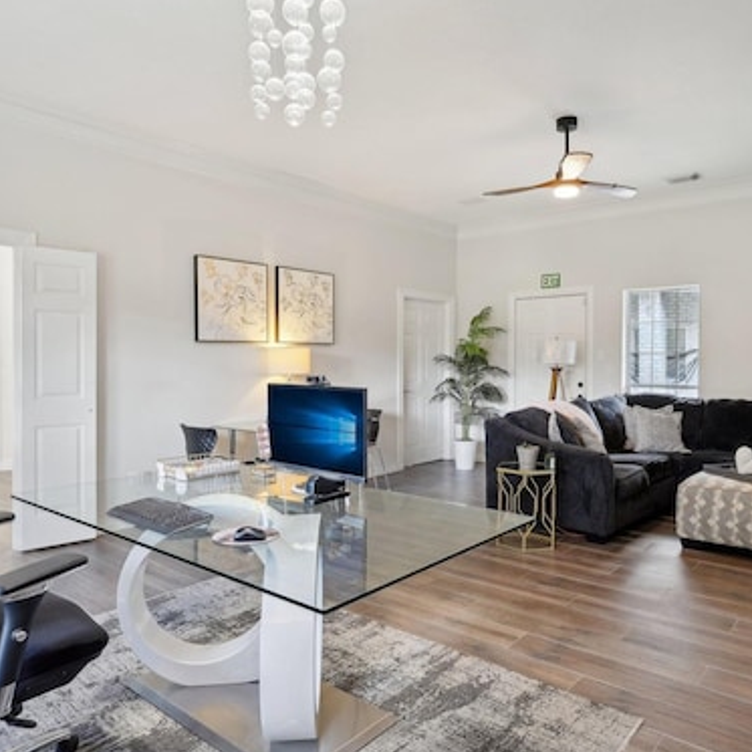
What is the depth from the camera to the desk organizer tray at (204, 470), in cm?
288.3
